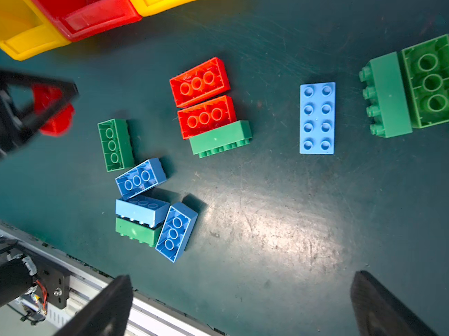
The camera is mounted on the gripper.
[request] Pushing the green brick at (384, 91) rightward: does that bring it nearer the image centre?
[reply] No.
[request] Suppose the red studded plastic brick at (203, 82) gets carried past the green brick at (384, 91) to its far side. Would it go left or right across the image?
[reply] Right.
